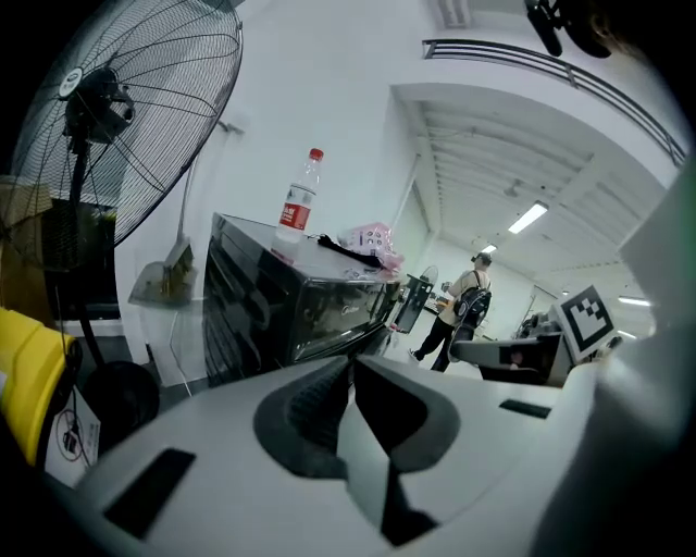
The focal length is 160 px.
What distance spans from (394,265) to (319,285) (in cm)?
49.4

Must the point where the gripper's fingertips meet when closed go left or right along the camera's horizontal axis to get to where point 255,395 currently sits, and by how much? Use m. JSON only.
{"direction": "left", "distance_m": 0.049}

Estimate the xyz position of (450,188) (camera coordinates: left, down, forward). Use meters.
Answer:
(-1.946, -1.720, 2.605)

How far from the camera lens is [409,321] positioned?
2971mm

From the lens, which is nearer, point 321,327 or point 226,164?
point 321,327

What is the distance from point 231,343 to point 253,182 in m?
0.712

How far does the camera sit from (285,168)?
0.730 metres

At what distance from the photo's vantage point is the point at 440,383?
0.065 metres

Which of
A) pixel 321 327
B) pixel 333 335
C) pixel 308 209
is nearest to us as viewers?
pixel 321 327

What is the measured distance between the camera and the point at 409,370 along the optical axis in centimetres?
8.1

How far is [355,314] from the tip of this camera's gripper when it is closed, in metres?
0.187

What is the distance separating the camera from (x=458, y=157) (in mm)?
1724

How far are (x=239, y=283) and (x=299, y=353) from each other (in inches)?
6.66

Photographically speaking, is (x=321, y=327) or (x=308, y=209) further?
(x=308, y=209)

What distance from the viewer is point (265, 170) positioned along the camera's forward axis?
2.165 ft

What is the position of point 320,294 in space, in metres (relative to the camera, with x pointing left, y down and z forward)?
(0.036, 0.020, 0.202)

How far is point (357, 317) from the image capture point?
0.306 metres

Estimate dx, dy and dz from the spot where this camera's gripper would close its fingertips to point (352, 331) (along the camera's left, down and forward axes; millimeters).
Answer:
(0, 51, 207)

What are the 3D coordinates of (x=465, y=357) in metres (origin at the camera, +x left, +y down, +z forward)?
(-0.134, 0.090, 0.153)

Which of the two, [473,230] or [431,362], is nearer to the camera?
[431,362]

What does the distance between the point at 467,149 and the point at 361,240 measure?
2.286 m

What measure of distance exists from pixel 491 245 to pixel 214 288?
17.035ft

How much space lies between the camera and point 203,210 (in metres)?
0.523

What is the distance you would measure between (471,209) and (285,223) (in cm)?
402.5

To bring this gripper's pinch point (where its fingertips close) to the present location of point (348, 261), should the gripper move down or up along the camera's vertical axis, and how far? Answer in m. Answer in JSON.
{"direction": "up", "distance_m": 0.098}

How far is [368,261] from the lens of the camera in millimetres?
569

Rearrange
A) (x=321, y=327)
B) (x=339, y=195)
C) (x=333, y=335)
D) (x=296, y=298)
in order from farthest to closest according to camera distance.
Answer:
(x=339, y=195) → (x=333, y=335) → (x=321, y=327) → (x=296, y=298)
